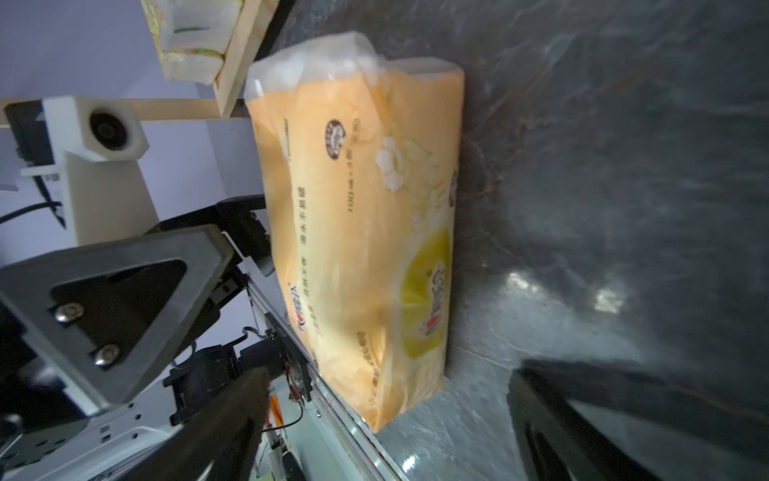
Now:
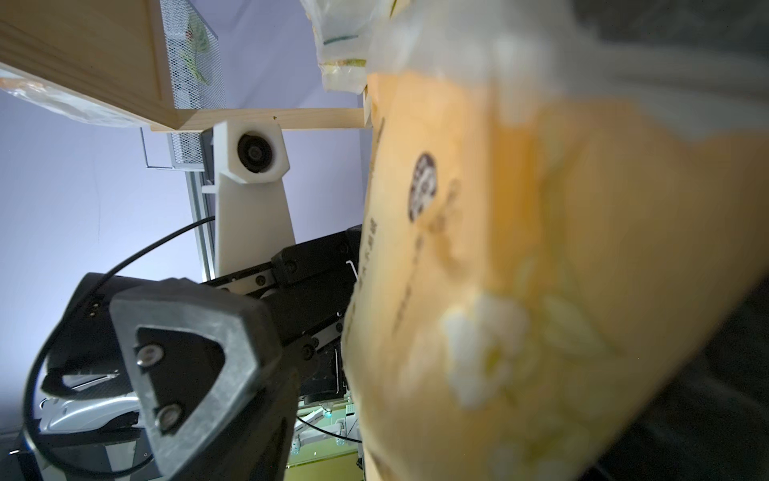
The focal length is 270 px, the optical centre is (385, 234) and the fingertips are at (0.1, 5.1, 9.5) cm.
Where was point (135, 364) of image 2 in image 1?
[54, 323]
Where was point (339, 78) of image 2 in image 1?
[186, 66]
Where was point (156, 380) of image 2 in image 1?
[85, 329]
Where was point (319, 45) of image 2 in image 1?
[164, 33]
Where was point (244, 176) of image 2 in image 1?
[101, 152]
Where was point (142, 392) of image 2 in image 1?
[68, 346]
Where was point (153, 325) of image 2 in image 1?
[78, 277]
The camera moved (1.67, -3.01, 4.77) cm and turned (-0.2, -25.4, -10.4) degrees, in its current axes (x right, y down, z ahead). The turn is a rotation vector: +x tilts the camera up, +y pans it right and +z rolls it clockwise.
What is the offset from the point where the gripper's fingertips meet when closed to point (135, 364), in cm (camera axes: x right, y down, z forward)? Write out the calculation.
Same point in image 1: (54, 323)
Lens distortion: small
Corrected for the turn = (54, 323) rotated by (0.2, 25.4, 10.4) degrees = (250, 261)
Parallax in x = 250 - 135 = 115 px
Pixels from centre = 250 - 385 = -135 px
Depth = (focal length · move right - pixels from centre · move ahead) / parallax = (270 · 1.67 - (-135) · 4.77) / 115 = (450.9 - (-643.95)) / 115 = 1094.85 / 115 = 9.5 cm
Right of the camera ≈ -8.8 cm
Down from the camera ≈ 4.3 cm
From the fingertips = (right, down, depth) - fingertips = (-8.8, 4.3, 9.5) - (0.1, 5.1, 9.5) = (-8.9, -0.8, 0.0) cm
Between the fingers? no
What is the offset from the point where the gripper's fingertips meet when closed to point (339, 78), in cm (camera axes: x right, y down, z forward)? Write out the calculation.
Same point in image 1: (186, 66)
Lens distortion: small, but non-square pixels can throw off triangulation
Depth ≈ 23.0 cm
Right of the camera ≈ -3.9 cm
Down from the camera ≈ -12.4 cm
From the fingertips = (right, down, depth) - fingertips = (-3.9, -12.4, 23.0) - (0.1, 5.1, 9.5) = (-4.0, -17.5, 13.5) cm
Between the fingers? no
